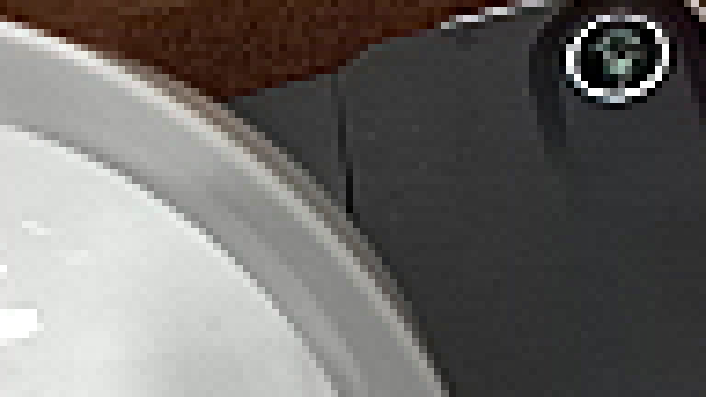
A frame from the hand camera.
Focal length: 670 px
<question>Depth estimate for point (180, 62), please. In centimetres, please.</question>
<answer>It's roughly 71 centimetres from the lens.</answer>
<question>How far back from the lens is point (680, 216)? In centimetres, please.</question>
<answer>39 centimetres, roughly.</answer>
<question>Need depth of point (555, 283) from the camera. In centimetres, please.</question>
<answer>About 40 centimetres from the camera.</answer>
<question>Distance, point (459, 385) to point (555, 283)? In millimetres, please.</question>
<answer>Best guess: 83 millimetres.</answer>
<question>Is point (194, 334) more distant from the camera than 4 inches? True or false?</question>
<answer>true</answer>
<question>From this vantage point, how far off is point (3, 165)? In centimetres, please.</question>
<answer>About 13 centimetres.</answer>
